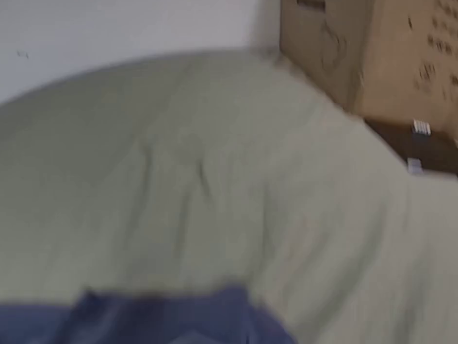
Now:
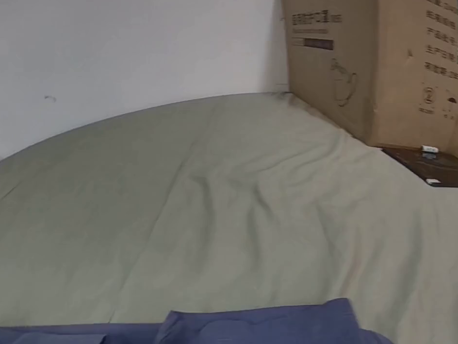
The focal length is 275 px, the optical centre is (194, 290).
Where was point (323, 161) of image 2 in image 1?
[289, 132]
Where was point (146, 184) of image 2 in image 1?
[96, 153]
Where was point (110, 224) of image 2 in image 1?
[54, 199]
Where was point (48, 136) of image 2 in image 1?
[22, 92]
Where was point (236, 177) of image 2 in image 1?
[186, 148]
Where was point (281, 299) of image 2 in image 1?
[197, 293]
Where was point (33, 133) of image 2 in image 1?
[6, 90]
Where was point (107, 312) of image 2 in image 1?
[38, 296]
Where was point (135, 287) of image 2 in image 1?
[64, 272]
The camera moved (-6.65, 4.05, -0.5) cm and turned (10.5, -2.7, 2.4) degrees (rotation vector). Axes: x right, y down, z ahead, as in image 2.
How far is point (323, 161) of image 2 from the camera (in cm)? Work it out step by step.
In image 1: (289, 132)
Lens distortion: too large to triangulate
Estimated depth ≈ 41.9 cm
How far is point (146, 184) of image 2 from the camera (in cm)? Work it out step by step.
In image 1: (96, 153)
Lens distortion: too large to triangulate
Estimated depth ≈ 44.3 cm
